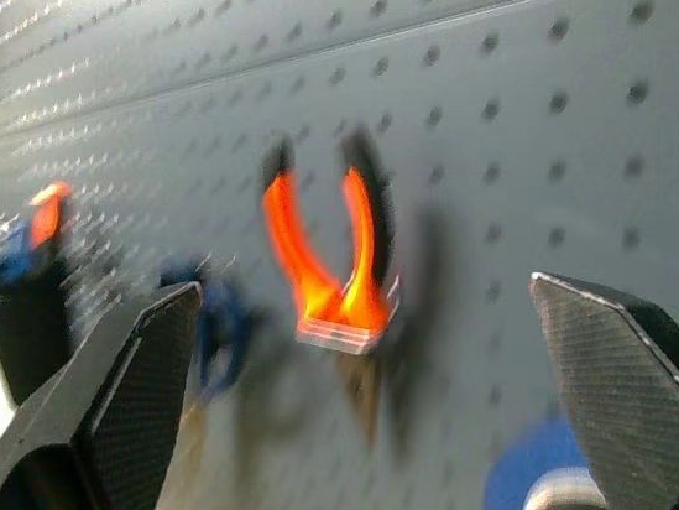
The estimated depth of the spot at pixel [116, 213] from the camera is 14.7 in.
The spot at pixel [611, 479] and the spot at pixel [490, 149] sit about 5.3 in from each other.
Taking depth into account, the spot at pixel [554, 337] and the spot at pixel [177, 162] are 10.7 in apart.
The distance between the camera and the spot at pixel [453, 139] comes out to 7.7 in.
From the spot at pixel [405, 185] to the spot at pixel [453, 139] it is 1.1 in.
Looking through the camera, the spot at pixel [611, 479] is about 3.1 in away.
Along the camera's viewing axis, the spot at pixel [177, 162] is 12.3 in out.
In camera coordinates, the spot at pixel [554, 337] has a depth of 3.9 in.
